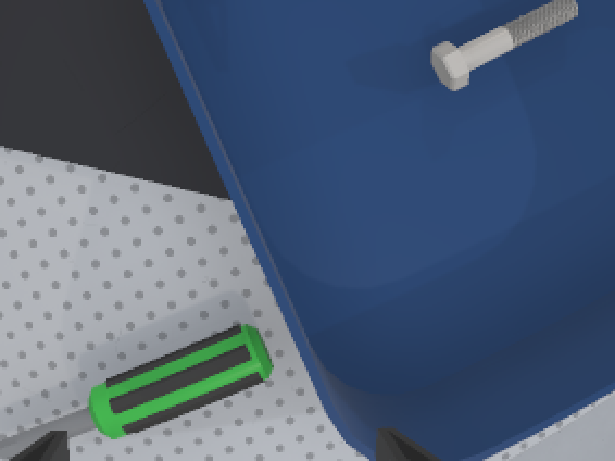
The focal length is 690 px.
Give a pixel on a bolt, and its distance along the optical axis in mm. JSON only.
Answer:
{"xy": [498, 40], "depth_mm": 245}

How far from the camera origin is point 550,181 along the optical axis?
0.268 m

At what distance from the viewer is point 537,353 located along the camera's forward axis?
0.257 meters

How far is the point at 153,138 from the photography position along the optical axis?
0.824ft

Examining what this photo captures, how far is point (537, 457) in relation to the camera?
98.6cm

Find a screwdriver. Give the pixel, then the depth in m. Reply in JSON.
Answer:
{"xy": [161, 388], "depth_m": 0.242}

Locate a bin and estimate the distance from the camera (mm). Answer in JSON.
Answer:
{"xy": [553, 144], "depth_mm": 266}

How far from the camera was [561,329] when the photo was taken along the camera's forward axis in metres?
0.267

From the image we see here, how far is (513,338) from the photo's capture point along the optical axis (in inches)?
10.81

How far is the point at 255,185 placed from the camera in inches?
10.03
